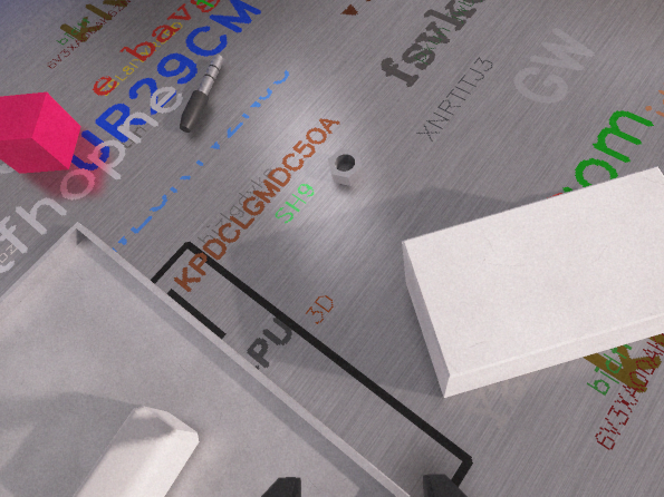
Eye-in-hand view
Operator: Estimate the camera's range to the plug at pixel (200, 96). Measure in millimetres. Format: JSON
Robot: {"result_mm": 288}
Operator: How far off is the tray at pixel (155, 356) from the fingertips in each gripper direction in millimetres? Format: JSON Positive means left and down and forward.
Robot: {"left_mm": 93, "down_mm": -6, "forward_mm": 104}
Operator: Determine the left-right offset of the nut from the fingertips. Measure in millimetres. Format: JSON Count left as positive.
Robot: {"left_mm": 9}
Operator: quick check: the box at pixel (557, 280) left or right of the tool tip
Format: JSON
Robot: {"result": "right"}
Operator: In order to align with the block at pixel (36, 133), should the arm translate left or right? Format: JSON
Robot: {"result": "left"}
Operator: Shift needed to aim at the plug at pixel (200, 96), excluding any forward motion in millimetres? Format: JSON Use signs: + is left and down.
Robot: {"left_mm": 90, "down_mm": -140}
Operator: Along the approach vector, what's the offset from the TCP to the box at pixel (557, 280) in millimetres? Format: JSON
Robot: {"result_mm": 50}
